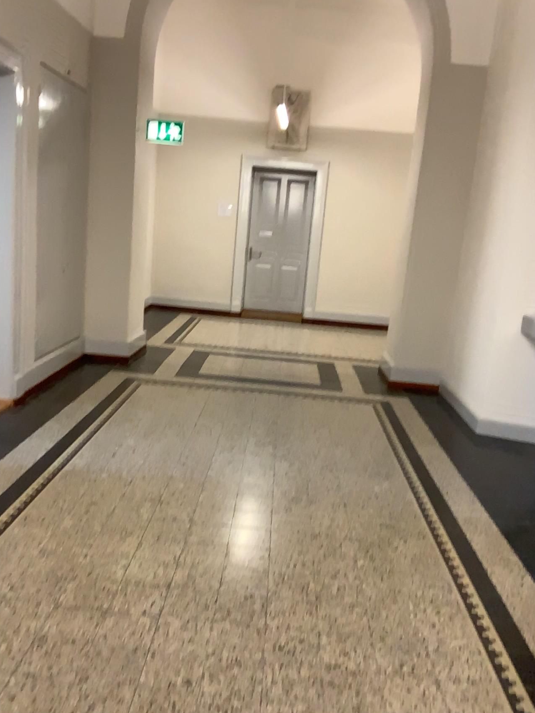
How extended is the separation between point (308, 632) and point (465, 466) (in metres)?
2.31

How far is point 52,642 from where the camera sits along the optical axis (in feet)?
7.62

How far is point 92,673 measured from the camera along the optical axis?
2188mm

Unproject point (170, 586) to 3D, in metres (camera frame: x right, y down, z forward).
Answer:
(-0.40, 0.94, 2.74)

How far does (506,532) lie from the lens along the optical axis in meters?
3.50

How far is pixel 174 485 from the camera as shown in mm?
3759

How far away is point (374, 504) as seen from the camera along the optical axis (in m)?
3.75

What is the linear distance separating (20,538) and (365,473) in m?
2.11

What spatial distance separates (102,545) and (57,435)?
59.9 inches

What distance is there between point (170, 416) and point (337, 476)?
146cm

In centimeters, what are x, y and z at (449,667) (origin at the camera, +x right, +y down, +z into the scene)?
(65, 111, 239)

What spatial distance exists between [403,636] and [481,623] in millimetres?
356

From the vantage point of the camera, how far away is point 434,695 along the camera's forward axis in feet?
7.34

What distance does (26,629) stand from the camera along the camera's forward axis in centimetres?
238

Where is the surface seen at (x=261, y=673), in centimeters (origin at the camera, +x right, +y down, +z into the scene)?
(-2, 107, 227)

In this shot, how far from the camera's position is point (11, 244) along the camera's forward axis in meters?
4.68

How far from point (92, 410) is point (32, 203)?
1.56 meters

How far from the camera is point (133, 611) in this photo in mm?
2546
